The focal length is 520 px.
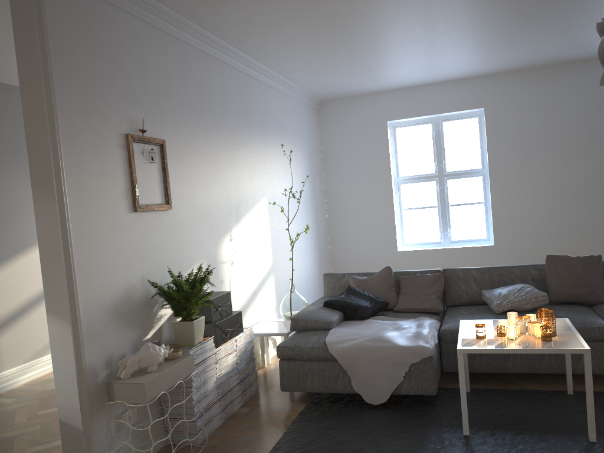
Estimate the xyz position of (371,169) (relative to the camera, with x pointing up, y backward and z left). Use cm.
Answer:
(87, -696, -92)

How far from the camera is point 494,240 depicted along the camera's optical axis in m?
6.55

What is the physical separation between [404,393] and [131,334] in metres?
1.77

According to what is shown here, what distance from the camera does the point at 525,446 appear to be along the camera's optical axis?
278cm

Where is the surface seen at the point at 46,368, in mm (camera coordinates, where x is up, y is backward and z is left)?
(-1299, -5063, 2470)

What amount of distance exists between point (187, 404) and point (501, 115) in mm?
5148

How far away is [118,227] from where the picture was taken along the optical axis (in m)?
3.00

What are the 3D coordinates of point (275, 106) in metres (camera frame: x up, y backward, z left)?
(1.37, -5.60, 0.28)

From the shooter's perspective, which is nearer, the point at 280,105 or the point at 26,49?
the point at 26,49

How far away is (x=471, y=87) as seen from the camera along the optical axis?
6.49m

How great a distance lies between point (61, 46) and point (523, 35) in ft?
13.4

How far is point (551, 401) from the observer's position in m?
3.33

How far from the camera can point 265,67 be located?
16.8 feet

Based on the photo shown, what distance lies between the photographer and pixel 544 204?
6336mm

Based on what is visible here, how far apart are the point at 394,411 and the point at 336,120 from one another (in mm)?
4534

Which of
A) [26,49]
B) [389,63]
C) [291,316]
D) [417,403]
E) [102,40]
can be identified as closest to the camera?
[26,49]

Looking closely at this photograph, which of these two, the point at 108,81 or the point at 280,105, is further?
the point at 280,105

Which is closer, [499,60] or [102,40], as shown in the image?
[102,40]

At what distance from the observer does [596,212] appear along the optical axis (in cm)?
617

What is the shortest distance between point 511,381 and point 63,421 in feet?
9.60

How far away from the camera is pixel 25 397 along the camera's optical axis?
4.41 m

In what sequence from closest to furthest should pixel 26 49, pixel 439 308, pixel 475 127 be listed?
1. pixel 26 49
2. pixel 439 308
3. pixel 475 127

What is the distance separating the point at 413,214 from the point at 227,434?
14.9ft
